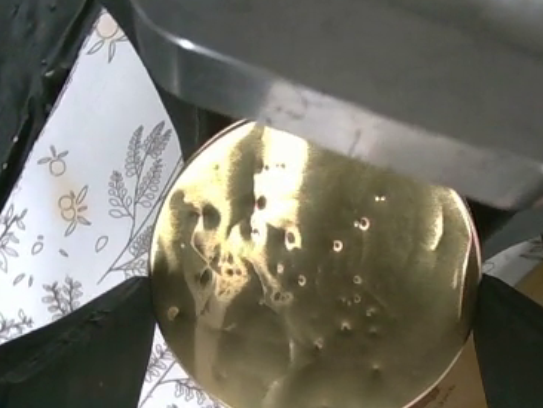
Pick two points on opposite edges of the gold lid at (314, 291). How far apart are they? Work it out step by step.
Physical size ≈ 7.9 cm
Edges: (154, 236), (463, 343)
Size in the image = √((463 − 154)² + (343 − 236)²) = 327 px
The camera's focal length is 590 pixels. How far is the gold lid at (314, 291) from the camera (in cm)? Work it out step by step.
Distance from the camera = focal length × physical size / size in the image = 590 × 7.9 / 327 = 14.3 cm
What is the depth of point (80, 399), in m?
0.10
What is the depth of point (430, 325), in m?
0.14
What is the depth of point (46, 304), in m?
0.21
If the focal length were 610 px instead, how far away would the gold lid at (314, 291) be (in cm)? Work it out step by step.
Distance from the camera = focal length × physical size / size in the image = 610 × 7.9 / 327 = 14.7 cm
